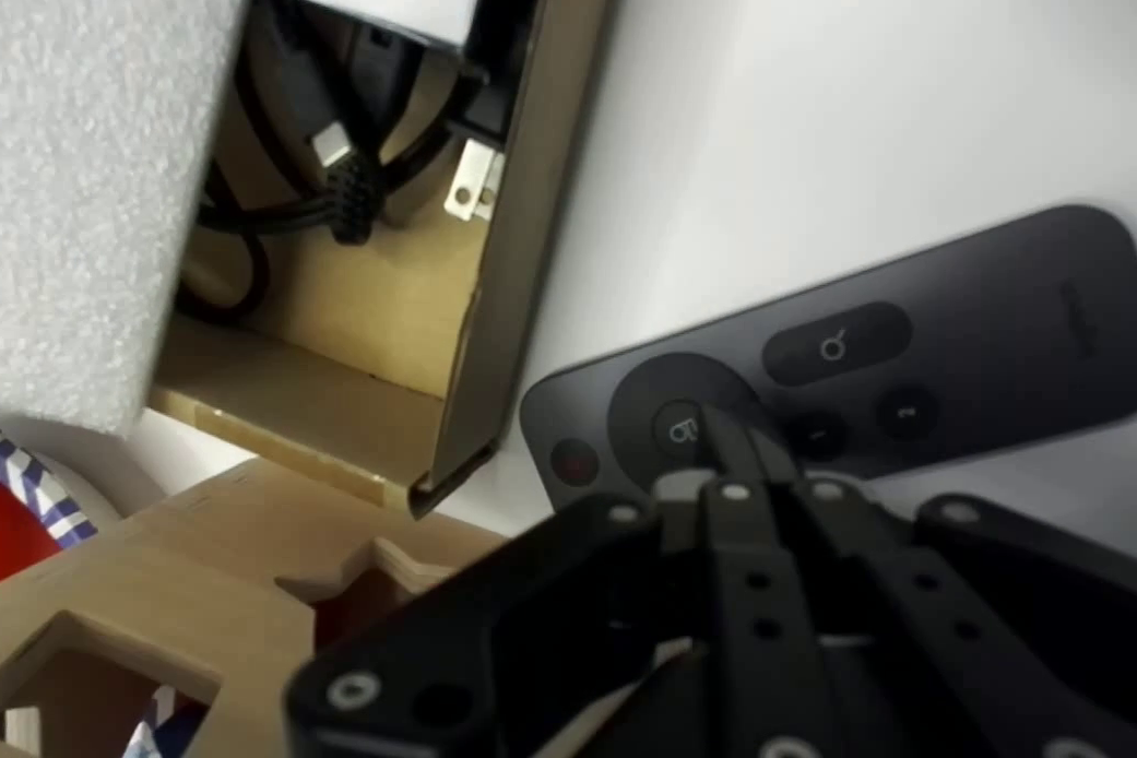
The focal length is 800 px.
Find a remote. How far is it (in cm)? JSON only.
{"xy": [1006, 344], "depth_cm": 17.2}
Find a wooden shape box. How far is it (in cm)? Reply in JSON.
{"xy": [239, 584], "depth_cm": 18.2}
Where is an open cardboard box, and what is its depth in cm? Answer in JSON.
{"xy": [525, 223], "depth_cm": 18.0}
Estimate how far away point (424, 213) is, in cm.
21.1
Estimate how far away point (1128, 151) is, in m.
0.161
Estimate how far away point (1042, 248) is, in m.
0.167
